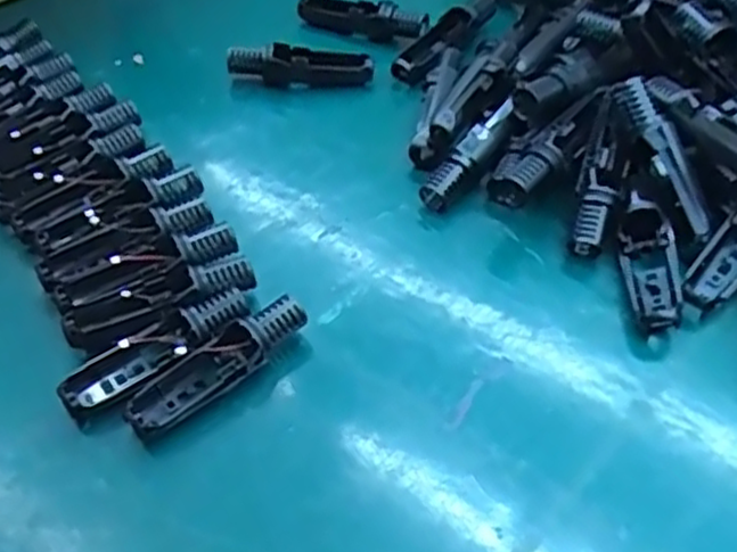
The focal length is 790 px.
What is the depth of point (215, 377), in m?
0.458
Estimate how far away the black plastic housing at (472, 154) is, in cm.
56.5
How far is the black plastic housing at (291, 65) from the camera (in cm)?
66.0
